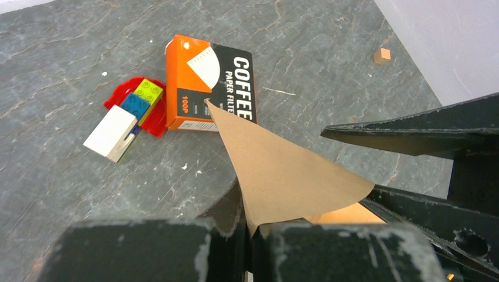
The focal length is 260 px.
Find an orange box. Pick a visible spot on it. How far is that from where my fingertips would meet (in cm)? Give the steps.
Where the fingertips would meet: pixel (250, 173), depth ~ 14.9 cm
Orange box: pixel (208, 67), depth ~ 39.4 cm
Ahead = object depth - fingertip depth = 39.4 - 14.9 = 24.5 cm
Right of the fingertips ~ -6.8 cm
Down from the fingertips ~ -13.4 cm
Total distance = sqrt(ahead**2 + right**2 + down**2) = sqrt(24.5**2 + (-6.8)**2 + (-13.4)**2) = 28.7 cm
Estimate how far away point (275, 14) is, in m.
0.540
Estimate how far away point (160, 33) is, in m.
0.459
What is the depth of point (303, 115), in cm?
50.4
